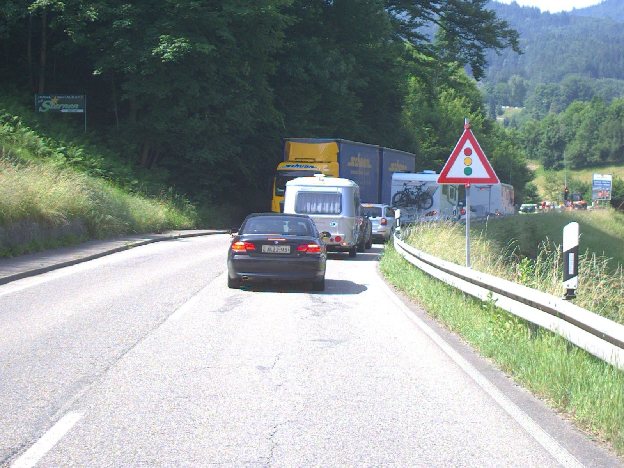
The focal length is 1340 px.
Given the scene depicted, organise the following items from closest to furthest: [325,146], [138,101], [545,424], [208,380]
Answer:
[545,424]
[208,380]
[325,146]
[138,101]

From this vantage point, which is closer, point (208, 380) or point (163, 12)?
point (208, 380)

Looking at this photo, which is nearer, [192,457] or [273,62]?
[192,457]

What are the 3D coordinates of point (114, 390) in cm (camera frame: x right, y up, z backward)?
(-160, -126, -1087)

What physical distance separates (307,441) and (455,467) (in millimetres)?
1200

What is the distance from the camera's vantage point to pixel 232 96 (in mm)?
54755

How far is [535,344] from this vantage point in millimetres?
12354

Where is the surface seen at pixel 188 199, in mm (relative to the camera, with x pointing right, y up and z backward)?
(-5209, 1469, -56400)

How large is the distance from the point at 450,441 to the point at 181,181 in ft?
161

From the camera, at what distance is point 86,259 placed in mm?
31623

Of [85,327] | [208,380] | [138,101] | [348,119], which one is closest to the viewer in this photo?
[208,380]

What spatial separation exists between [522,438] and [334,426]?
1.30 meters

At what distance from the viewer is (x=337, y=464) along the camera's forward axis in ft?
25.9

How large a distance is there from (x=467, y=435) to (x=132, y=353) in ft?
17.8

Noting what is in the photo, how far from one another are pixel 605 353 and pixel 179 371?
4.05m

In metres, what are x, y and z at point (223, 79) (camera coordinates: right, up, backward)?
(-3.68, 6.39, -55.60)

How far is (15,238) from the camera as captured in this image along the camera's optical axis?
31285 millimetres

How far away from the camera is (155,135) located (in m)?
56.3

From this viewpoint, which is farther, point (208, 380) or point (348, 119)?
point (348, 119)

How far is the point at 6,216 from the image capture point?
101 ft

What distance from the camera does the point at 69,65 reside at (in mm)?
65916

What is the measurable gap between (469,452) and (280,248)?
1470 centimetres

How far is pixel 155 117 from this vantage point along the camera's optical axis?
55.6 meters
